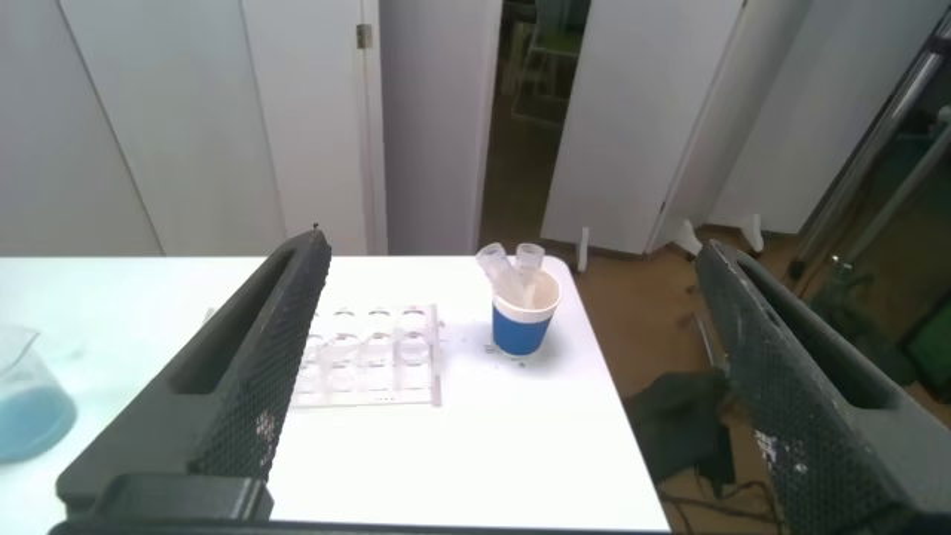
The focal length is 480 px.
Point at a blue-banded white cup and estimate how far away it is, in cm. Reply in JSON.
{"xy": [520, 321], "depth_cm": 51.3}
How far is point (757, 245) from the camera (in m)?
1.888
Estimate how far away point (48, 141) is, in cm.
118.5
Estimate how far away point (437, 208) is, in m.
1.378
